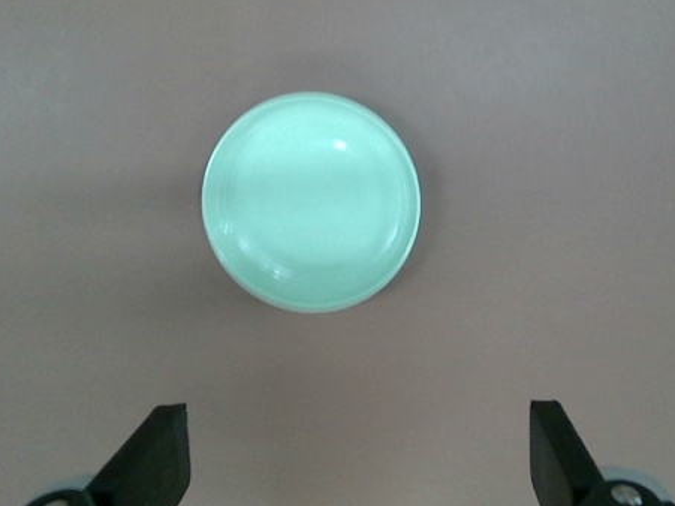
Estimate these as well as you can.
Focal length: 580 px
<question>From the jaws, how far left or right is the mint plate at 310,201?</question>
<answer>Just about 6.7 cm to the left.</answer>
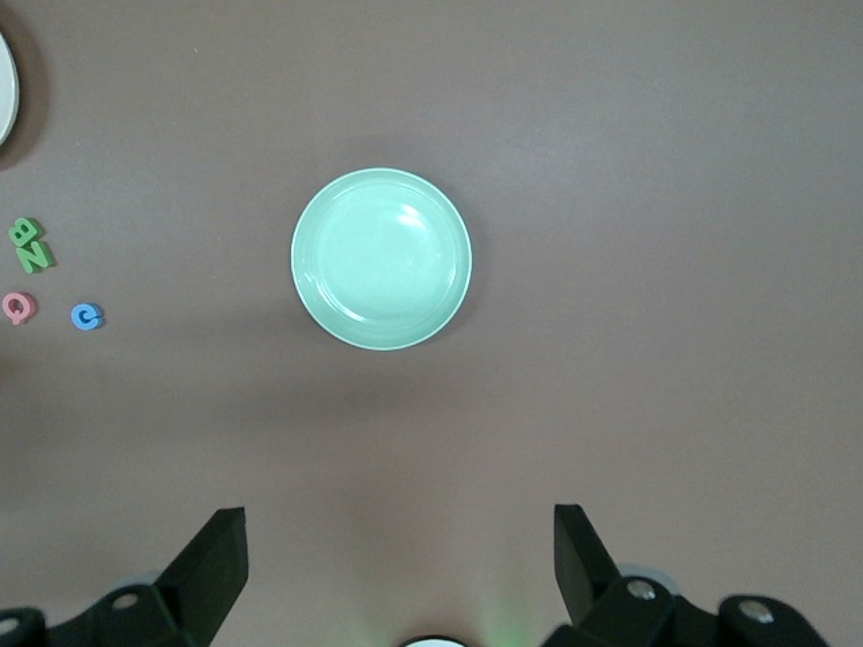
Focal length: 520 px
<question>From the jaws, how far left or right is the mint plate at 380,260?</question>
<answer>Just about 4.6 cm to the left.</answer>
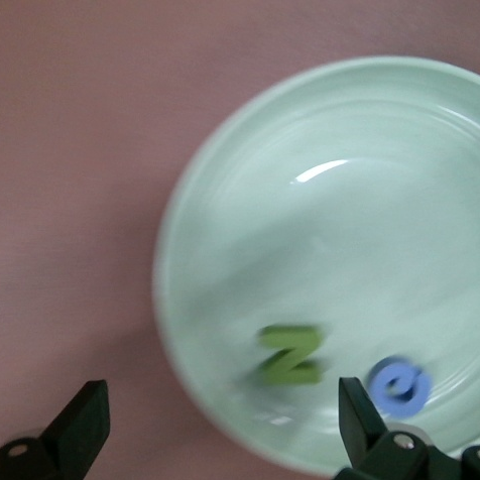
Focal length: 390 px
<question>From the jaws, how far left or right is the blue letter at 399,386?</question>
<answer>Just about 8.9 cm to the right.</answer>
